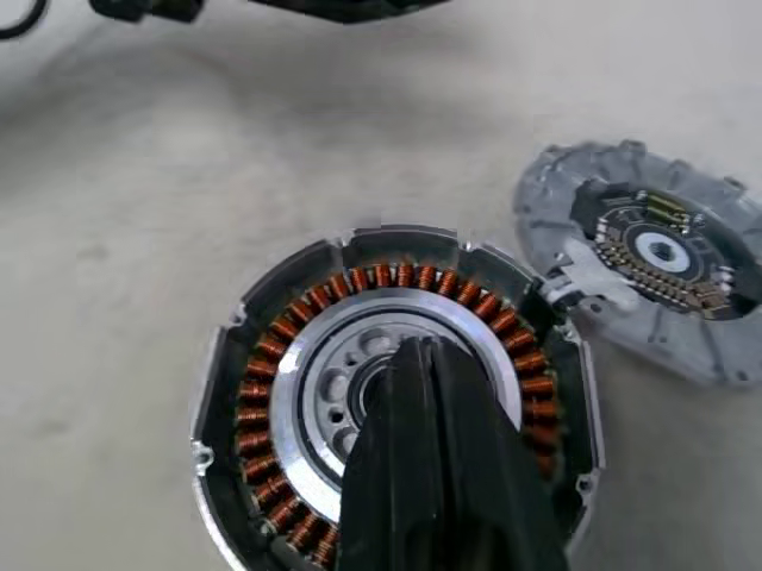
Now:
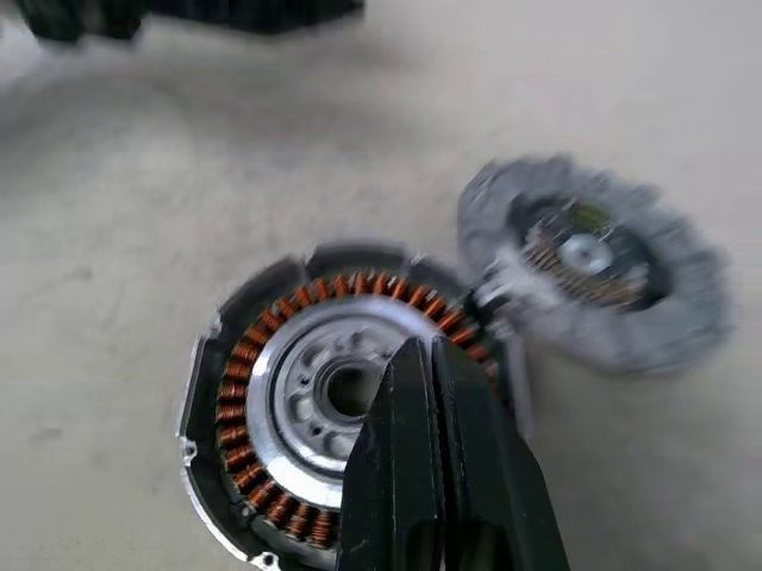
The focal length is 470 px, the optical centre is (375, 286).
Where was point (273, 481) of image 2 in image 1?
[298, 497]
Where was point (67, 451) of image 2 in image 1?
[71, 447]
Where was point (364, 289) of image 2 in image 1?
[408, 281]
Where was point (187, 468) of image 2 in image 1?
[200, 477]
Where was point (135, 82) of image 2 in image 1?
[162, 55]
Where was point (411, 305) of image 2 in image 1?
[461, 301]
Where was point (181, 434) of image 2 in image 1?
[195, 438]
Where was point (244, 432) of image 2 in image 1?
[267, 439]
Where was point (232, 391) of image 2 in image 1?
[254, 391]
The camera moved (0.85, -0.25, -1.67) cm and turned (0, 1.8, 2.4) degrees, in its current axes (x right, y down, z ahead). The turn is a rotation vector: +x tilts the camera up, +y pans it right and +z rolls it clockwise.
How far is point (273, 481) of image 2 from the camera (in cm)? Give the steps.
Same point in image 1: (298, 497)
Lens distortion: small
Without the rotation = (298, 497) rotated by (0, -1.8, -2.4) degrees = (292, 501)
Disparity in y = 501 - 481 = 20 px
Pixels from centre = 501 - 286 = 215 px
Depth = (focal length * move down - pixels from centre * move ahead) / disparity = (470 * (-0.25) - 215 * (-1.67)) / 20 = (-117.5 - (-359.05)) / 20 = 241.55 / 20 = 12.1 cm
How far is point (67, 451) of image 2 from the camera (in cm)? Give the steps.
Same point in image 1: (71, 447)
Lens distortion: small
Without the rotation = (71, 447) rotated by (0, -1.8, -2.4) degrees = (57, 464)
Disparity in y = 464 - 451 = 13 px
Pixels from centre = 464 - 286 = 178 px
Depth = (focal length * move down - pixels from centre * move ahead) / disparity = (470 * (-0.25) - 178 * (-1.67)) / 13 = (-117.5 - (-297.26)) / 13 = 179.76 / 13 = 13.8 cm
